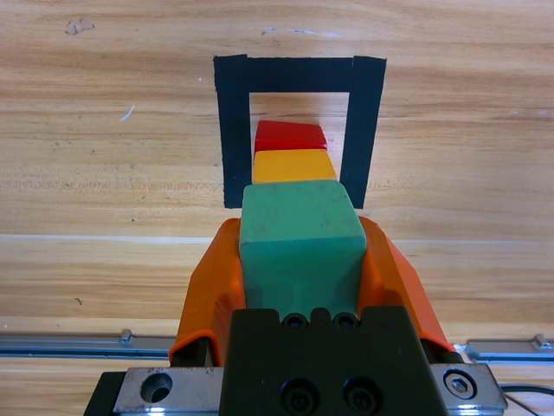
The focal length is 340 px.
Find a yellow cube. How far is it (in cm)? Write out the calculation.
Pixel: (294, 165)
Edges: (254, 167), (331, 163)
Span in the image = sqrt((331 - 254)^2 + (167 - 163)^2) = 77 px
Real span: about 3.7 cm
Distance = focal length * real span / span in the image = 340 * 3.7 / 77 = 16.3 cm
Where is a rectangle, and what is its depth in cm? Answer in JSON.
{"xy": [363, 112], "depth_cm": 21.7}
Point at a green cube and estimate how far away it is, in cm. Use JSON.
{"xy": [298, 234], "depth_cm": 11.2}
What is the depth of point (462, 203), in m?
0.249
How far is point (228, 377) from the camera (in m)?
0.066
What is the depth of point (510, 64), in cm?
20.2
